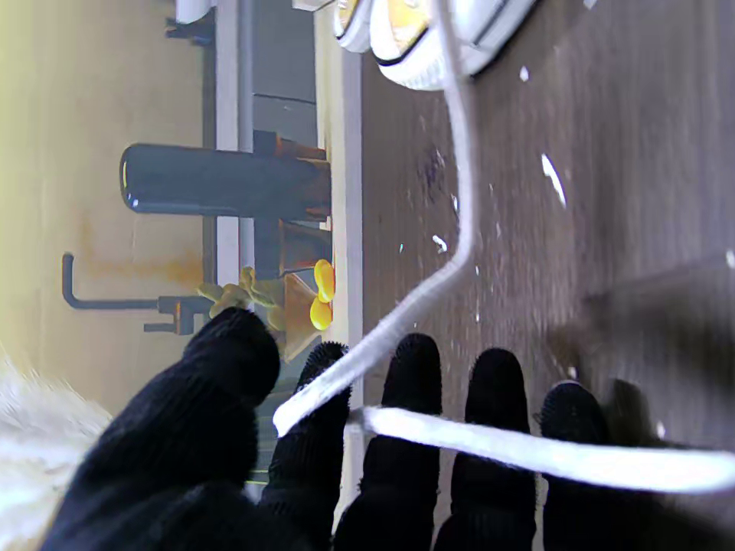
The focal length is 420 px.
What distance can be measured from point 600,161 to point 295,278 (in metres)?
0.421

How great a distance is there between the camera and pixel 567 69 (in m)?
0.137

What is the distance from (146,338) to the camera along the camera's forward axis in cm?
46.1

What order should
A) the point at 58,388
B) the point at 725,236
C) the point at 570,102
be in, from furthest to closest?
the point at 58,388, the point at 570,102, the point at 725,236

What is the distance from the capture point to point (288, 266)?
0.513 meters

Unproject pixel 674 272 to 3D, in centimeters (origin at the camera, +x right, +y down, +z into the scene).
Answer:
(7.6, -0.1, 10.0)

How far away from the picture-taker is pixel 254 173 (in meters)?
0.523

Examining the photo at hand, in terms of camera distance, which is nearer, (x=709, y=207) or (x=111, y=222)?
(x=709, y=207)

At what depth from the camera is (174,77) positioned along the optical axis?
51.8 centimetres

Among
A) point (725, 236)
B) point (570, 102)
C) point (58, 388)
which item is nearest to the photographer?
point (725, 236)

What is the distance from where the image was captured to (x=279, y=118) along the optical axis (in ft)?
1.781

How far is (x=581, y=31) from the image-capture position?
0.132 m

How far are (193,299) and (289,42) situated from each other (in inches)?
13.88

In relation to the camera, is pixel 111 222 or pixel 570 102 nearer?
pixel 570 102

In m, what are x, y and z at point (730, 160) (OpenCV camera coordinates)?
(0.079, -0.025, 0.089)

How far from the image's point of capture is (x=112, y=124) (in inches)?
19.44

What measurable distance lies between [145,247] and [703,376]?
50.8 centimetres

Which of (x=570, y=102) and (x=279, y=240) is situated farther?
(x=279, y=240)

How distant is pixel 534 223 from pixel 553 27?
2.61 inches

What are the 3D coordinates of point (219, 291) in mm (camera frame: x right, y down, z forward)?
(-171, 19, 489)

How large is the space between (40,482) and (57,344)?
0.142 metres

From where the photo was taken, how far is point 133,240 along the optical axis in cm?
47.7

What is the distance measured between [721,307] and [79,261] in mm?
538
